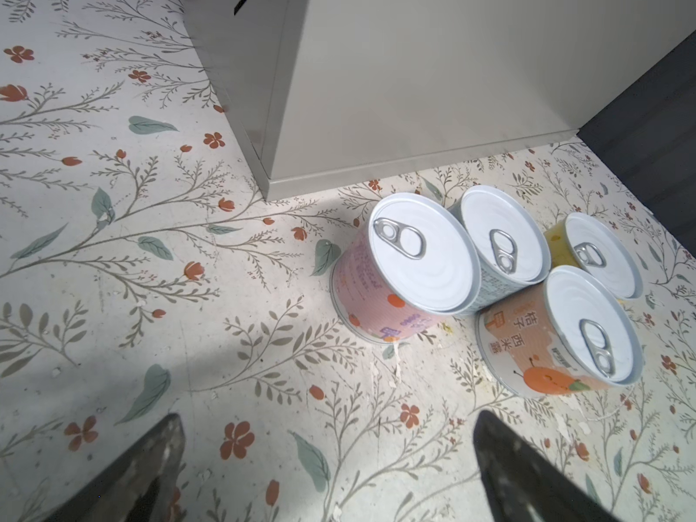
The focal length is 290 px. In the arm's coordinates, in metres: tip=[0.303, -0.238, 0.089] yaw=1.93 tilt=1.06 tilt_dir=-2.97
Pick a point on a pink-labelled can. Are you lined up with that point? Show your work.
Pink-labelled can: at (406, 274)
Where the gripper would land if it went straight down: (279, 443)
Error right in the image ≈ 0.051 m
Error up in the image ≈ 0.071 m
Image right, in the arm's axes = (cos(yaw), sin(yaw)) = (cos(1.93), sin(1.93)) = (-0.352, 0.936)
Image up, in the arm's axes = (-sin(yaw), cos(yaw)) = (-0.936, -0.352)
Move = error right × image right + error up × image up = 0.051 × (-0.352, 0.936) + 0.071 × (-0.936, -0.352) = (-0.084, 0.023) m
Target = tip + move = (0.303, -0.238) + (-0.084, 0.023) = (0.219, -0.215) m
Length of the move = √((-0.084)² + 0.023²) = 0.087 m
Lined up (within 0.02 m)? 0.087 ≥ 0.02, so no
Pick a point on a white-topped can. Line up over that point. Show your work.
White-topped can: at (508, 238)
Where the gripper would land if it went straight down: (279, 443)
Error right in the image ≈ 0.139 m
Error up in the image ≈ 0.113 m
Image right, in the arm's axes = (cos(yaw), sin(yaw)) = (cos(1.93), sin(1.93)) = (-0.352, 0.936)
Image up, in the arm's axes = (-sin(yaw), cos(yaw)) = (-0.936, -0.352)
Move = error right × image right + error up × image up = 0.139 × (-0.352, 0.936) + 0.113 × (-0.936, -0.352) = (-0.155, 0.090) m
Target = tip + move = (0.303, -0.238) + (-0.155, 0.090) = (0.148, -0.148) m
Length of the move = √((-0.155)² + 0.090²) = 0.179 m
Already lined up (within 0.02 m)? 0.179 ≥ 0.02, so no
